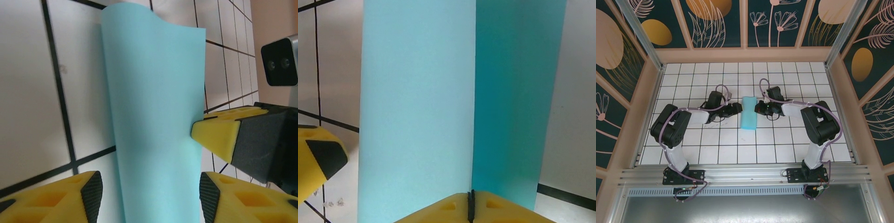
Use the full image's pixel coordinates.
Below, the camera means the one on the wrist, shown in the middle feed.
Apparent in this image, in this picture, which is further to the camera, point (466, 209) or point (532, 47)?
point (532, 47)

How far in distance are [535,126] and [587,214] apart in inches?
1.46

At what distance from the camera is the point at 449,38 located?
4.32 inches

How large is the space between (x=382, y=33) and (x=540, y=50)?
0.075 meters

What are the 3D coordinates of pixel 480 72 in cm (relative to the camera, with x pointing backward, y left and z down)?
(-11.7, -1.5, -1.8)

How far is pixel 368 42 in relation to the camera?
134mm

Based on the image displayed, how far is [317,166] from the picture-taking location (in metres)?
0.169

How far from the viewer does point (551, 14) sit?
3.65 inches

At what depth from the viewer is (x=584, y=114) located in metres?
0.088

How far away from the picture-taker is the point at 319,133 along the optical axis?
0.584ft

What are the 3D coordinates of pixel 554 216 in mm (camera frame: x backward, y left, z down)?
(-99, -42, 41)

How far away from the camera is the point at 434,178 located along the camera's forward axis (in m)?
0.122

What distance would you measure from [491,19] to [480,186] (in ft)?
0.250

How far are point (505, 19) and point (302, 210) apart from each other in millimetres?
314

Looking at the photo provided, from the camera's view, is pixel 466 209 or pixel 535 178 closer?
pixel 466 209

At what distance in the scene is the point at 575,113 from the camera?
90mm

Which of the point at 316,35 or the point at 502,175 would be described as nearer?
the point at 502,175

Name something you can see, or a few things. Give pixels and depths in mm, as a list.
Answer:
- sheet (421, 82): 120 mm
